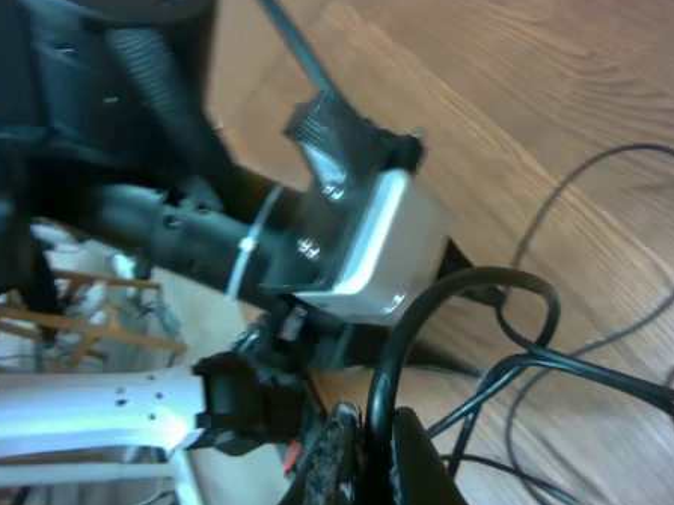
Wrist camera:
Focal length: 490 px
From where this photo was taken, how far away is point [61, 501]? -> Roughly 2.422 meters
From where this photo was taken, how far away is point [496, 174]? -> Roughly 0.526 meters
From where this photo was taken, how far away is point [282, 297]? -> Roughly 0.202 meters
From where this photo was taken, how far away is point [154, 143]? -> Roughly 0.180 meters
